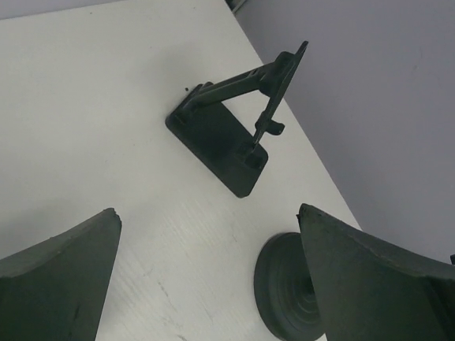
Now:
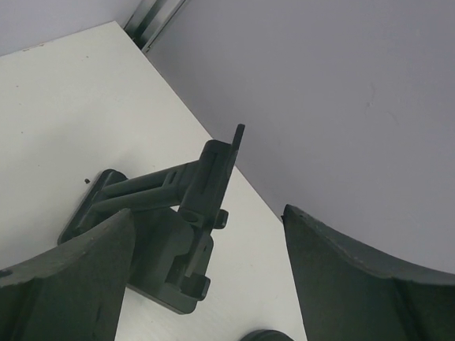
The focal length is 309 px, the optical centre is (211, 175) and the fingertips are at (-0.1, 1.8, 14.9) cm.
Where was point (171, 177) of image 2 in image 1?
[253, 72]
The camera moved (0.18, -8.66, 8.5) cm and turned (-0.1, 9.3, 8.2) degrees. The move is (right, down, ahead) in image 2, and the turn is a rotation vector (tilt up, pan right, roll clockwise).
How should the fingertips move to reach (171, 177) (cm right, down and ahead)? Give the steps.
In image 1: (253, 72)
Lens distortion: small
With the camera's turn undone = (253, 72) rotated by (0.1, -9.3, -8.2) degrees = (188, 71)
Parallax in y = 71 − 177 = -106 px
Pixels from centre = 71 − 175 = -104 px
Depth = (focal length × move down − pixels from centre × move ahead) / parallax = (309 × (-8.66) − (-104) × 8.5) / (-106) = (-2675.94 − (-884)) / (-106) = -1791.94 / (-106) = 16.9 cm
Right of the camera = (x − centre x) × depth / focal length = (171 − 211) × 16.9 / 309 = -2.2 cm
Down from the camera = (y − centre y) × depth / focal length = (177 − 175) × 16.9 / 309 = 0.1 cm
Offset = (right, down, depth) − fingertips = (-2.2, 0.1, 16.9) − (-0.1, 1.8, 14.9) = (-2.1, -1.7, 2.0) cm
Is that point where the fingertips would close? no
